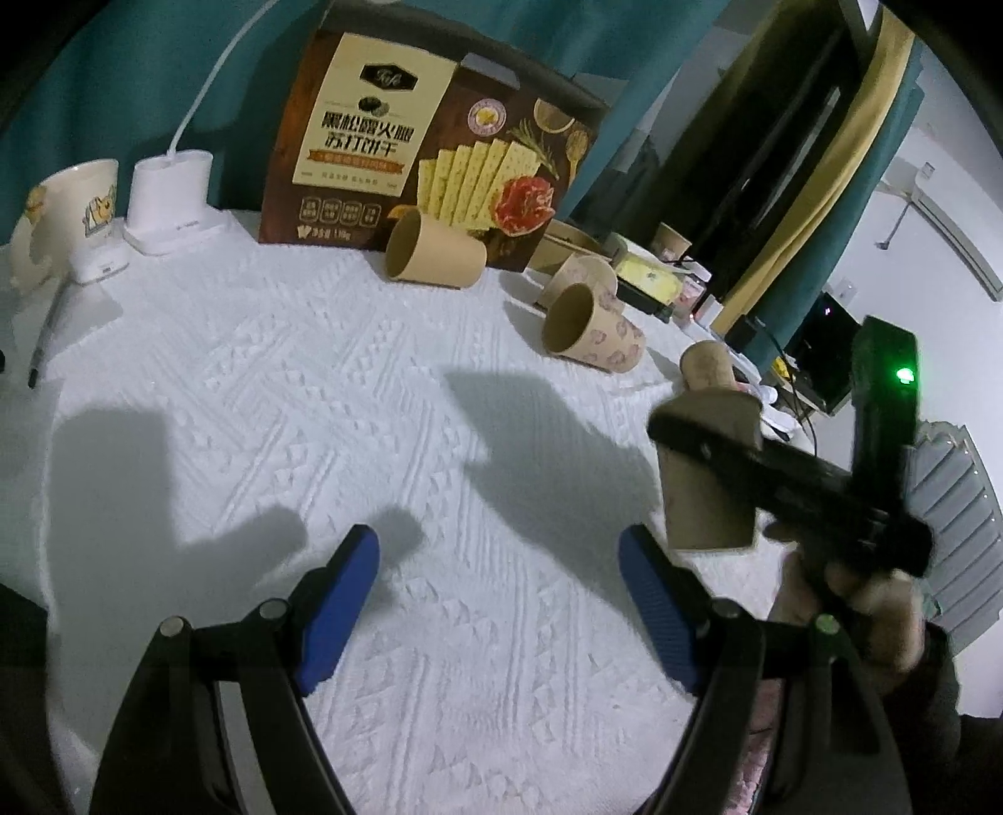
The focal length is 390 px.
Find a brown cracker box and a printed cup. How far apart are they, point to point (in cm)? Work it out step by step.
Brown cracker box: at (388, 128), depth ≈ 25.9 cm
Printed cup: at (587, 332), depth ≈ 31.9 cm
Offset in the image plane ≈ 25.6 cm
Depth offset = 31.9 - 25.9 = 6.0 cm
Total distance = √(offset in the image plane² + depth offset²) = √(25.6² + 6.0²) = 26.3 cm
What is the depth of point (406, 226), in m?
0.325
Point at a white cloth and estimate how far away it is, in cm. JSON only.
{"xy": [266, 400], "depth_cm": 18.8}
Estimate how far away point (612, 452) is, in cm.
29.6
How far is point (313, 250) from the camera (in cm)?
31.2
